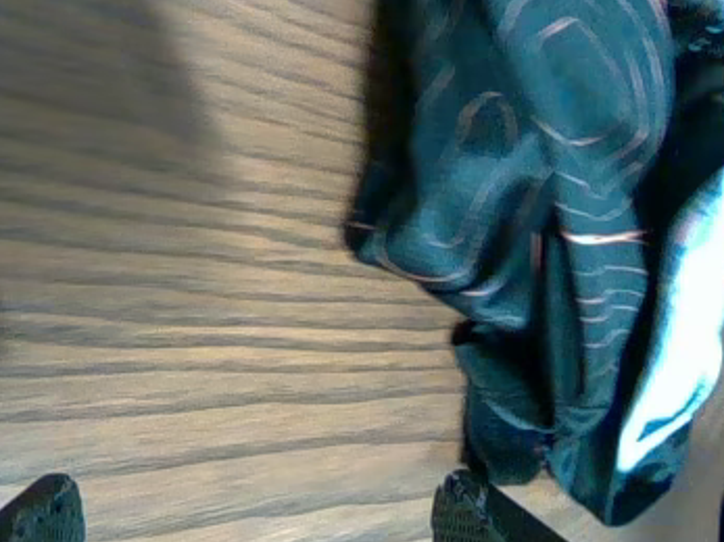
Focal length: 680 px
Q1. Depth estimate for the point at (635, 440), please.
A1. 26.7 cm

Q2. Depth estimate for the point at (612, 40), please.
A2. 20.9 cm

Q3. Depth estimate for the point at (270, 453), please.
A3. 16.7 cm

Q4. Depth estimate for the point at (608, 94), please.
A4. 21.2 cm

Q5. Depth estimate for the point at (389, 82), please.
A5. 19.0 cm

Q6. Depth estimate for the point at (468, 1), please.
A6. 17.9 cm

